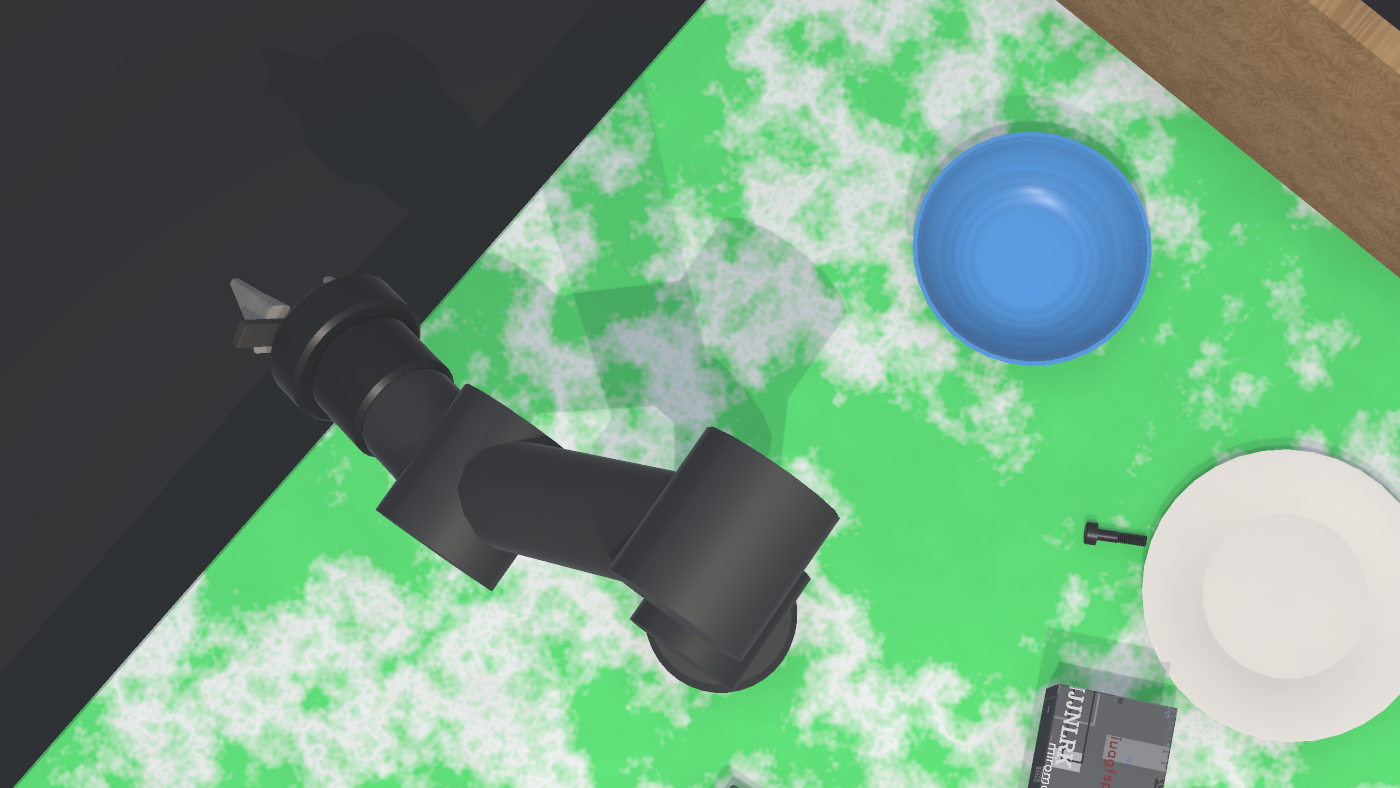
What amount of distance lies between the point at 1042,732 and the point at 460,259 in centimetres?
102.0

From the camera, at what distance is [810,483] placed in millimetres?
1849

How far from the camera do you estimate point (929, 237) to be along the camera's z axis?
72.69 inches

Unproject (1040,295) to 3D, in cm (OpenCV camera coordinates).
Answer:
(23.1, -6.7, 186.2)

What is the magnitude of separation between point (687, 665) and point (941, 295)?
30.1 centimetres

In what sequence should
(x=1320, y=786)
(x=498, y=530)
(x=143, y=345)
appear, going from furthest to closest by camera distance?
(x=143, y=345), (x=1320, y=786), (x=498, y=530)

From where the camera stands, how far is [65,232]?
264.5 centimetres

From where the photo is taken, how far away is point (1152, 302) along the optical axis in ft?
6.119

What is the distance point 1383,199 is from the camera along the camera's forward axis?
5.786 ft

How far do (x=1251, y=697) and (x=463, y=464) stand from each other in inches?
25.01

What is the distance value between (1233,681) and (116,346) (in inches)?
48.93

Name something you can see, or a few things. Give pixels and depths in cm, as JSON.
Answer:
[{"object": "bolt", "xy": [1110, 536], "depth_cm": 183.0}, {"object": "bowl", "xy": [1032, 248], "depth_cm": 186.7}]

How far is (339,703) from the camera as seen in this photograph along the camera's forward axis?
1830mm

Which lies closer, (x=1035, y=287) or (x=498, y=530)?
(x=498, y=530)

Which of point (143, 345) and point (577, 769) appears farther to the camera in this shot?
point (143, 345)

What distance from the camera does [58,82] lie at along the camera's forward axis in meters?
2.668

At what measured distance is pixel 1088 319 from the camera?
6.059ft

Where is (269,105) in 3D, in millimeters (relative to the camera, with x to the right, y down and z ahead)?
(-417, -280, 2662)
